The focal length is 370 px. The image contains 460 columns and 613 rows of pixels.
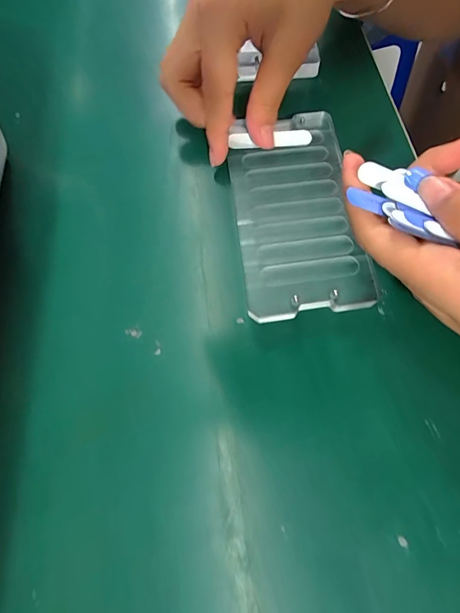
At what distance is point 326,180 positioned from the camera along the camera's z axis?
19.9 centimetres

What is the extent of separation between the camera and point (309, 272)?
18.9cm

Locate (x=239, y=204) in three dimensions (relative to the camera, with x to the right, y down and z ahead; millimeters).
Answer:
(8, -62, 201)

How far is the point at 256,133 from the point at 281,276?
8.6 centimetres

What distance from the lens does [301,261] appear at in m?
0.190

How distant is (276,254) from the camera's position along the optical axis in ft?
0.631

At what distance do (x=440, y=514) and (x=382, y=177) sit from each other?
5.81 inches

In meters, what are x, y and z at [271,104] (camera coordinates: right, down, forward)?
(0.025, -0.119, 0.189)

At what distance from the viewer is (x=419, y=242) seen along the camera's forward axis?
0.147 m

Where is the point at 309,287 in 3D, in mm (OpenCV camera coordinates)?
(43, -14, 187)

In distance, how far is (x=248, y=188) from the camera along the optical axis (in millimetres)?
202

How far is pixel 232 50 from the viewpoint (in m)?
0.162

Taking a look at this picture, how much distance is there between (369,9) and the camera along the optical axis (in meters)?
0.206

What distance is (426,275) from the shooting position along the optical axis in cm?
14.2
